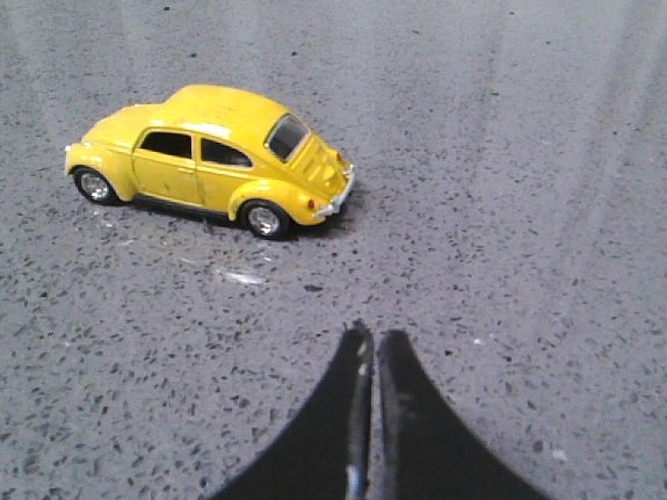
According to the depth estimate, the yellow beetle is 20.1 centimeters from the camera.
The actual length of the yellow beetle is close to 10.3 centimeters.
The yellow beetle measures 4.8 centimeters across.
